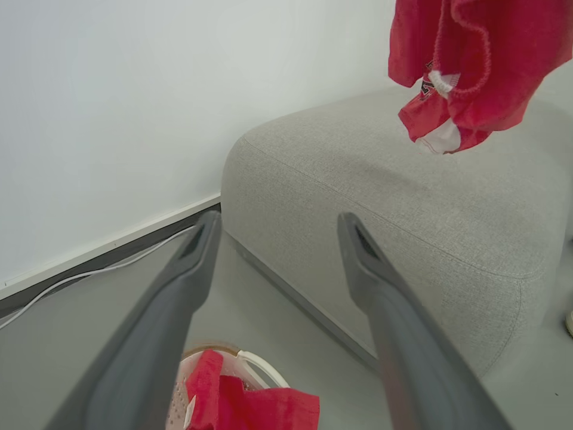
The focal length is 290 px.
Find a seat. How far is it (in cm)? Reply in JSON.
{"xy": [364, 179], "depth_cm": 41.4}
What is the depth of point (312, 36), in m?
0.728
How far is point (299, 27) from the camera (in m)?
0.687
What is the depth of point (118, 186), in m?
0.570
